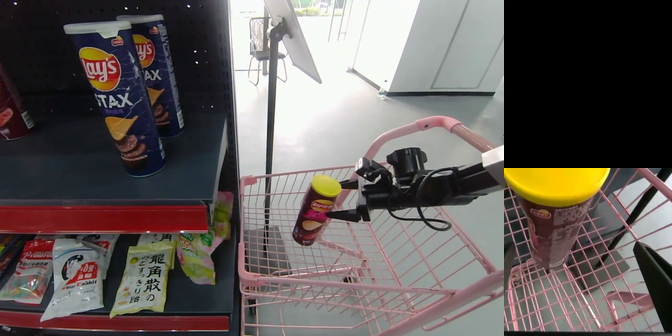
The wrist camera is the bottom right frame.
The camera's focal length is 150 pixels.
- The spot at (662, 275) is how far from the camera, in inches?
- 3.7 inches
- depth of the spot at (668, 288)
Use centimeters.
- 8.8 centimeters
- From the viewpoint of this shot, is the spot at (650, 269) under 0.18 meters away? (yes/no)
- yes
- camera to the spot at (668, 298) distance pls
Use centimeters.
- 8.8 centimeters
